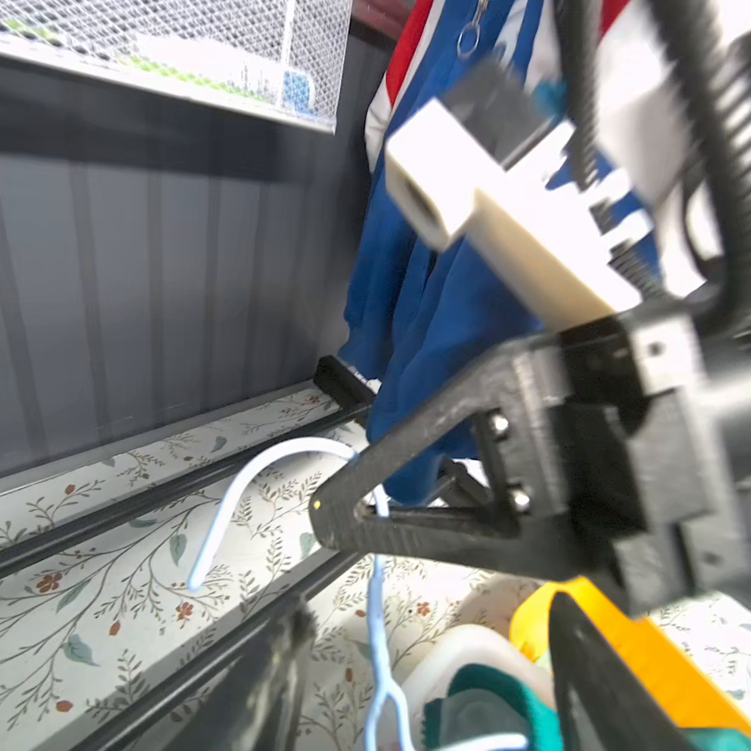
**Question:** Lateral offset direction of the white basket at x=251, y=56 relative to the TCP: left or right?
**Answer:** left

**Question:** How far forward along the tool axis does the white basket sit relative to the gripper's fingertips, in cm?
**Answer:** ~30.8 cm

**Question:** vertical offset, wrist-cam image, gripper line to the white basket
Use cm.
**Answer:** 14.4 cm up

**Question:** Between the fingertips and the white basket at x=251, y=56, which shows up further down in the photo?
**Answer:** the fingertips

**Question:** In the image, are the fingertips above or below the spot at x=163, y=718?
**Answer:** above

